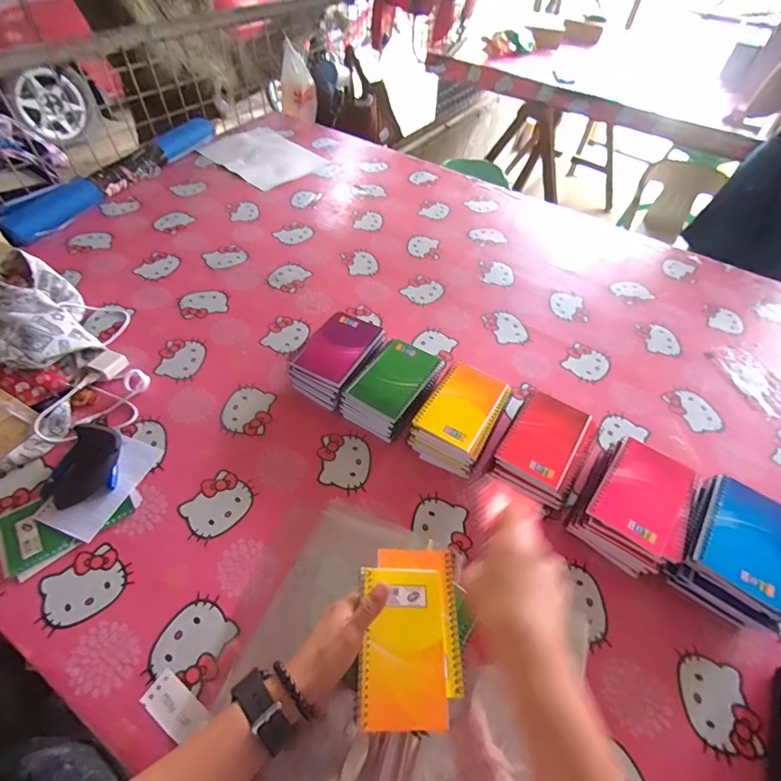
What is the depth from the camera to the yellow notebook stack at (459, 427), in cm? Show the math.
Opposite edges: (481, 371), (432, 465)
Physical size parallel to the image plane ≈ 14.6 cm
Apparent size = √((481 - 432)² + (465 - 371)²) = 106 px
Focal length ≈ 420 px
Distance = focal length · physical size / apparent size = 420 · 14.6 / 106 = 57.8 cm
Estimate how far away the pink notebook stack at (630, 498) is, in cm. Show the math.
Opposite edges: (576, 500), (683, 556)
Physical size parallel to the image plane ≈ 14.8 cm
Apparent size = √((683 - 576)² + (556 - 500)²) = 121 px
Distance = focal length · physical size / apparent size = 420 · 14.8 / 121 = 51.4 cm
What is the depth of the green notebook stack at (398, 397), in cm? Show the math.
Opposite edges: (421, 349), (360, 427)
Physical size parallel to the image plane ≈ 14.4 cm
Apparent size = √((421 - 360)² + (427 - 349)²) = 99 px
Distance = focal length · physical size / apparent size = 420 · 14.4 / 99 = 61.1 cm
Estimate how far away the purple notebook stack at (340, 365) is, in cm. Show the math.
Opposite edges: (359, 319), (305, 396)
Physical size parallel to the image plane ≈ 14.5 cm
Apparent size = √((359 - 305)² + (396 - 319)²) = 94 px
Distance = focal length · physical size / apparent size = 420 · 14.5 / 94 = 64.8 cm
